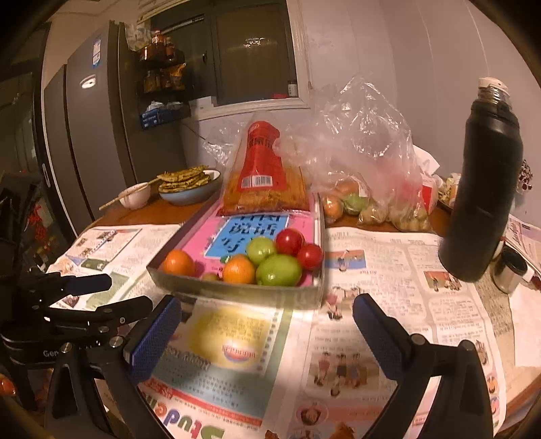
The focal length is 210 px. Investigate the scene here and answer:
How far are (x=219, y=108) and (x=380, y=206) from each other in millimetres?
1325

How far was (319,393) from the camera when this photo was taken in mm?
140

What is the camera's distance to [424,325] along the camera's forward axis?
170 mm

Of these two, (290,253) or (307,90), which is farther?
(307,90)

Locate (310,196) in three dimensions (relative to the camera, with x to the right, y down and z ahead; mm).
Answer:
(82, -79, 401)

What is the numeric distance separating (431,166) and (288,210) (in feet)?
1.160

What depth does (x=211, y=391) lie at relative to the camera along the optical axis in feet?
0.478

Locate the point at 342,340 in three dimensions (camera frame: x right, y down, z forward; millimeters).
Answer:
(75, 106, 182)

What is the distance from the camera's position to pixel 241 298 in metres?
0.228

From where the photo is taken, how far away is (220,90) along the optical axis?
46.95 inches

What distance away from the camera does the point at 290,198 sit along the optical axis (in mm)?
382

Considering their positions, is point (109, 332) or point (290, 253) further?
point (290, 253)

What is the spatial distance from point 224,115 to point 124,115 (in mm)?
695

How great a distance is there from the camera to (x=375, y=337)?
3.08 inches

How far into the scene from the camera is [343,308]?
0.709 feet

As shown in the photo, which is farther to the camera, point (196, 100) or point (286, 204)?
point (196, 100)

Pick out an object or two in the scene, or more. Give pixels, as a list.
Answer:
- black flask [483,188]

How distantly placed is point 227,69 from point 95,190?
3.906 feet
